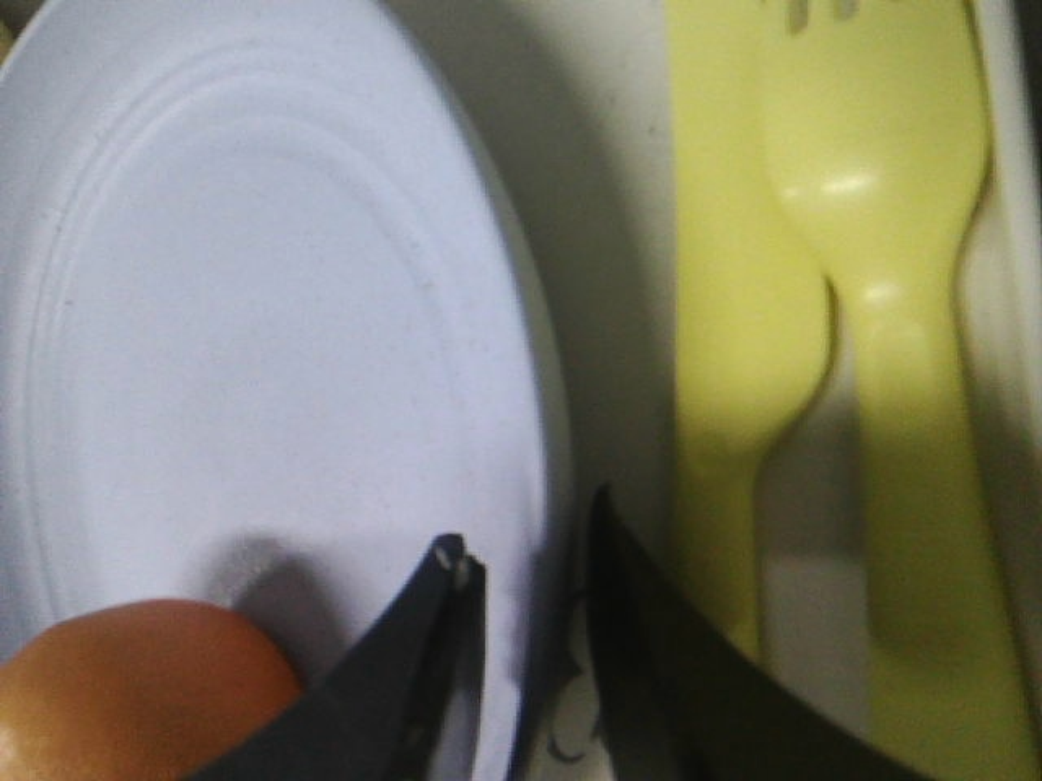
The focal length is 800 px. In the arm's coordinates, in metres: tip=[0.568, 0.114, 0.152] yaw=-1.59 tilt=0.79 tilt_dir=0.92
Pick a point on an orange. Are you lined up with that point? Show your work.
Orange: at (132, 692)
Going straight down, the gripper lands at: (536, 591)
Gap right in the image ≈ -0.069 m
Gap up in the image ≈ -0.020 m
Image right, in the arm's axes = (cos(yaw), sin(yaw)) = (cos(-1.59), sin(-1.59)) = (-0.019, -1.000)
Image up, in the arm's axes = (-sin(yaw), cos(yaw)) = (1.000, -0.019)
Move = gap right × image right + gap up × image up = -0.069 × (-0.019, -1.000) + (-0.020) × (1.000, -0.019) = (-0.019, 0.069) m
New position = tip + move = (0.568, 0.114) + (-0.019, 0.069) = (0.549, 0.183) m
Length of the move = √((-0.019)² + 0.069²) = 0.072 m
Lined up (within 0.02 m)? 0.072 ≥ 0.02, so no
